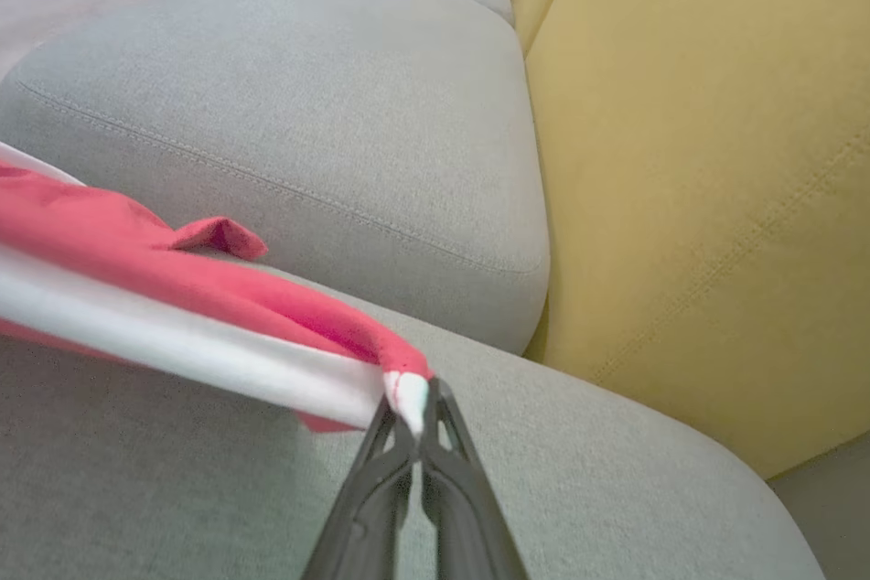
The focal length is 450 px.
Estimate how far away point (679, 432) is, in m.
0.339
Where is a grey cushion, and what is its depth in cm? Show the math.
Position in the image: (312, 113)
Endpoints: (83, 26), (541, 192)
Size in the image = sqrt((541 - 83)^2 + (192 - 26)^2) = 487 px
Real size ≈ 50.0 cm
Distance from the camera = focal length * real size / size in the image = 450 * 50.0 / 487 = 46.2 cm
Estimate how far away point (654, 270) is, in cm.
39.3
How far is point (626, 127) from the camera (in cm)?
50.4
